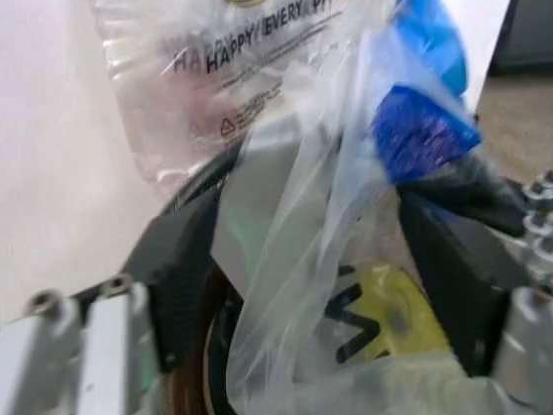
1. Which is closer to the camera if you compare the spot at pixel x=335, y=21 and the spot at pixel x=54, y=34?
The spot at pixel x=54, y=34 is the nearer one.
2. For this photo, is the spot at pixel x=147, y=2 or the spot at pixel x=63, y=181 closer to the camera?
The spot at pixel x=147, y=2 is closer to the camera.
3. Figure out whether the spot at pixel x=206, y=151 or the spot at pixel x=142, y=197 is nearer the camera.
Should be the spot at pixel x=206, y=151.
4. If you stretched a string from the spot at pixel x=54, y=34 straight to the spot at pixel x=335, y=21, how long would it be in m?
Looks like 0.328 m.
5. How far off is the spot at pixel x=40, y=258 from whoever took this picture in m?
The depth is 0.431 m.
6. How much is the distance from the spot at pixel x=147, y=2 to the spot at pixel x=63, y=181 in m?
Just about 0.209 m.
7. I'm wondering how far the spot at pixel x=206, y=151 is from the spot at pixel x=142, y=197. [m]
Roughly 0.132 m in a straight line.
